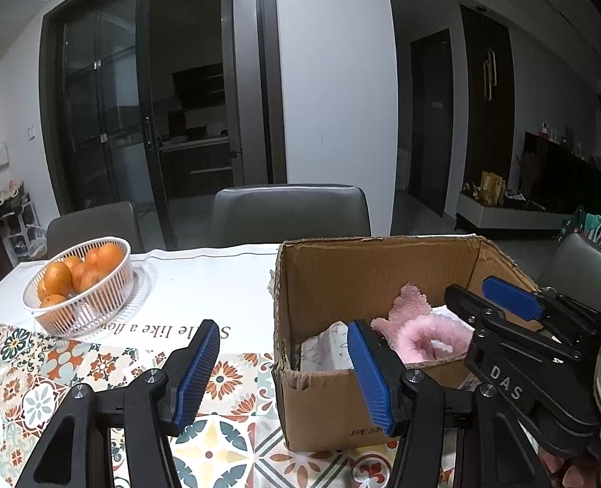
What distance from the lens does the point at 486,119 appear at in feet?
6.016

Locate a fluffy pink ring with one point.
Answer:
[429, 343]

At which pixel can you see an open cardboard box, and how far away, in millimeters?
(373, 257), 256 millimeters

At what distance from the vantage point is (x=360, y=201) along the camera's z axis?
0.587 meters

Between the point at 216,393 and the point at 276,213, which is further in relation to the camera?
the point at 276,213

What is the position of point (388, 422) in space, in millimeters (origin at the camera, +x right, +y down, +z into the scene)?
(27, 52, 62)

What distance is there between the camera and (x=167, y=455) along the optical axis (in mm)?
44

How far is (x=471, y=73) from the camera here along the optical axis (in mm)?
1645

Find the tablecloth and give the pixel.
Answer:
(27, 395)

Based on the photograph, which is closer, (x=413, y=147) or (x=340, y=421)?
(x=340, y=421)

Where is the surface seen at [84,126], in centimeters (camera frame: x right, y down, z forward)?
(-133.3, -77.1, 113.7)

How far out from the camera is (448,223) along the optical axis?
8.105 ft

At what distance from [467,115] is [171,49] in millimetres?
3408

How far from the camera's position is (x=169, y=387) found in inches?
2.67

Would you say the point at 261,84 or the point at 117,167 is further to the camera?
the point at 117,167

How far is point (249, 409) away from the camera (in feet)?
0.780

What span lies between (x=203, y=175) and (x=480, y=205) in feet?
9.825

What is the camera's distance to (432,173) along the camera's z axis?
9.143 feet

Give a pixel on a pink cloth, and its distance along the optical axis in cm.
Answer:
(406, 309), 27.2 cm

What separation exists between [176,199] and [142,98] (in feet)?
6.969

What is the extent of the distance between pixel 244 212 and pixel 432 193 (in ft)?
9.382
